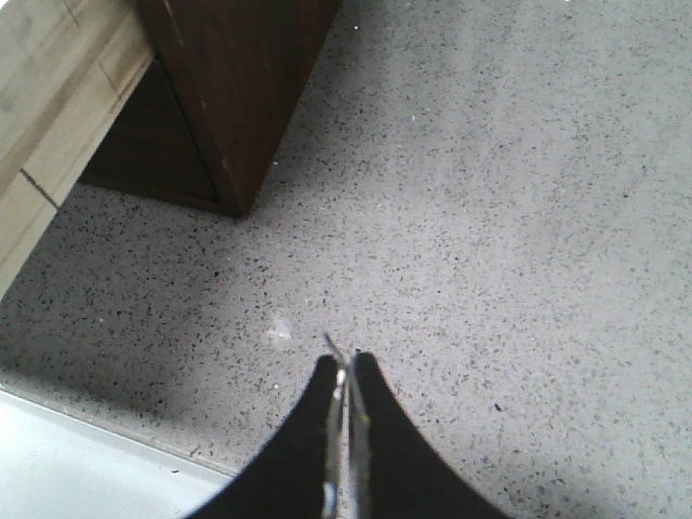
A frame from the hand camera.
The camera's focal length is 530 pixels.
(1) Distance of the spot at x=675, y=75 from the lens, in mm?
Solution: 362
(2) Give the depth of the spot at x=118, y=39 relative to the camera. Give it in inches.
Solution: 7.6
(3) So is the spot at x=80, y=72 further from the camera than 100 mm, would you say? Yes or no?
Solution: Yes.
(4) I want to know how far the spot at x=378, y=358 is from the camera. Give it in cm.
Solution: 27.2
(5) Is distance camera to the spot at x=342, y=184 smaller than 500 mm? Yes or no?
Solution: Yes.
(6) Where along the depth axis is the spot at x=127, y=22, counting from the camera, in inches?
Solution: 7.7
